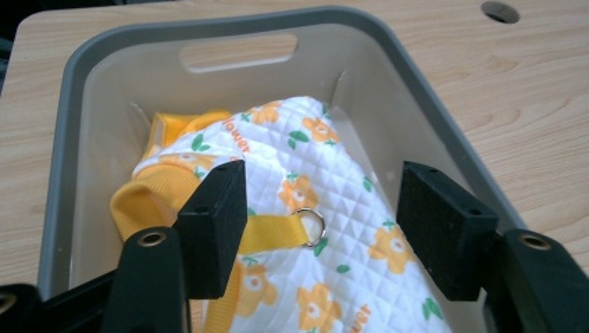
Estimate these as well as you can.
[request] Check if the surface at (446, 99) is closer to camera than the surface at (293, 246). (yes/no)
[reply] no
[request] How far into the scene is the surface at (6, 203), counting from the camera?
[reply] The camera is 20.6cm from the surface at (6, 203).
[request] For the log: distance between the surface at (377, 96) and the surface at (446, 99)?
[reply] Somewhere around 12.1cm.
